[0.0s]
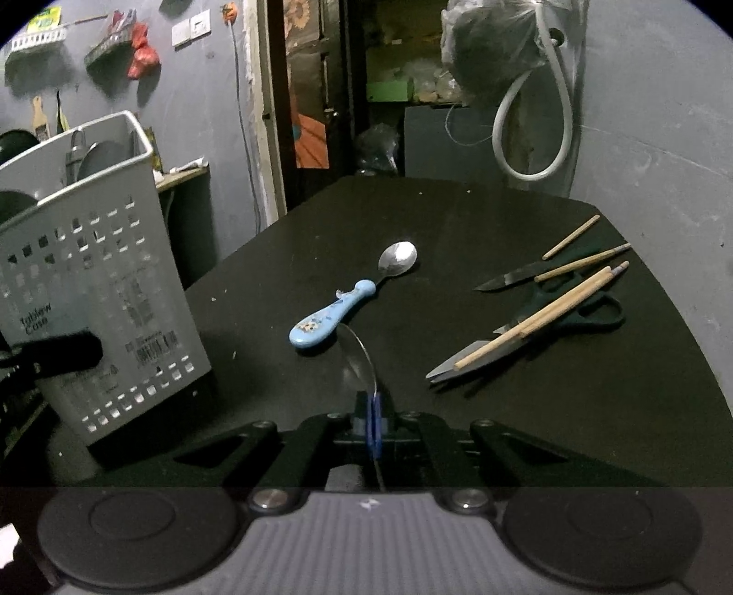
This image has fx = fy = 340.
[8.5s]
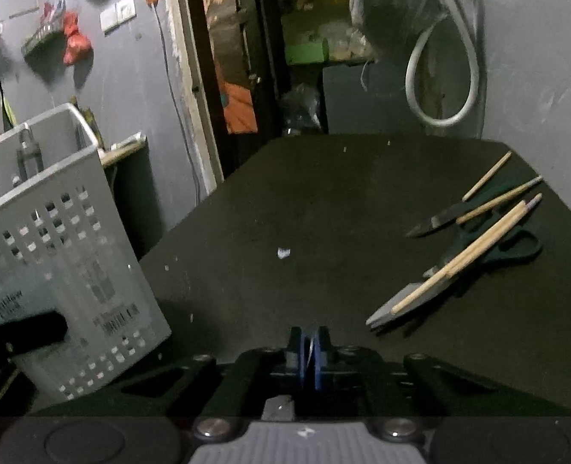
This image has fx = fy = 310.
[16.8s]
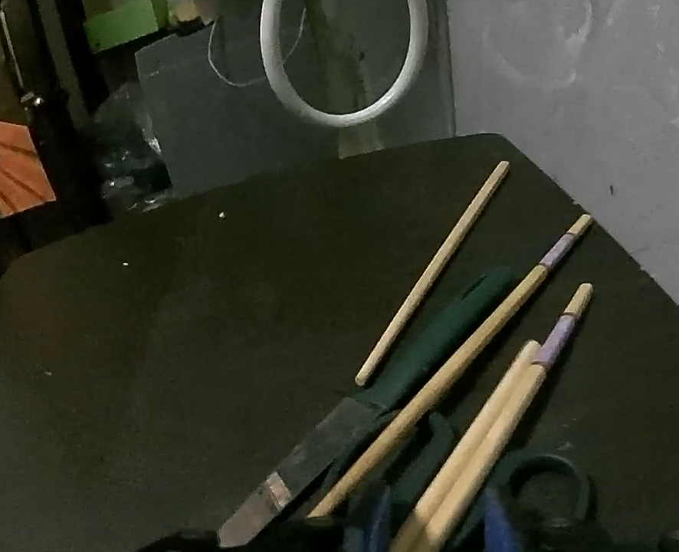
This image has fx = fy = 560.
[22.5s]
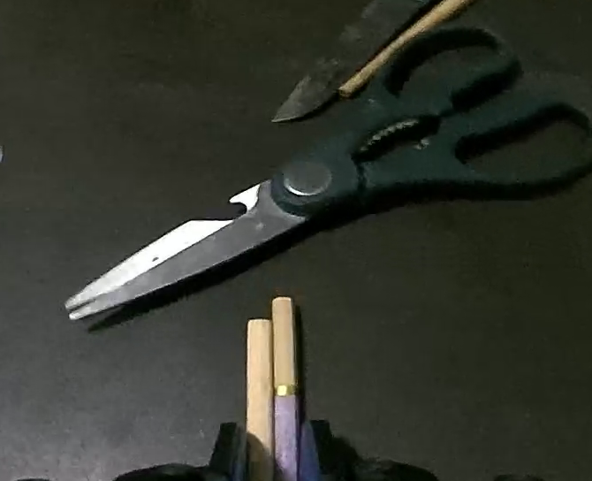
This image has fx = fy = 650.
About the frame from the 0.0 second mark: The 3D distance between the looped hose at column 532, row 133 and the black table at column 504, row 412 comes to 77 centimeters.
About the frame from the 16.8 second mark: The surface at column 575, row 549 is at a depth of 8 centimeters.
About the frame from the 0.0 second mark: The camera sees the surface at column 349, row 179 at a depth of 62 centimeters.
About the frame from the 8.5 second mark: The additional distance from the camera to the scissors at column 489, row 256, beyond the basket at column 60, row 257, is 7 centimeters.
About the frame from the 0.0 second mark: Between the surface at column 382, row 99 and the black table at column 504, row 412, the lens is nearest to the black table at column 504, row 412.
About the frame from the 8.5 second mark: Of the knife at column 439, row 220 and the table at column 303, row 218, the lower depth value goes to the knife.
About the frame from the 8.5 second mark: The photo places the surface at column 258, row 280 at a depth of 26 centimeters.
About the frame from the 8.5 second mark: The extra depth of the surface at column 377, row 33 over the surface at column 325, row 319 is 39 centimeters.
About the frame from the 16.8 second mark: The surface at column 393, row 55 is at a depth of 67 centimeters.
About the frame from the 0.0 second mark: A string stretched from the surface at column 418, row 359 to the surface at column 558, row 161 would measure 68 centimeters.
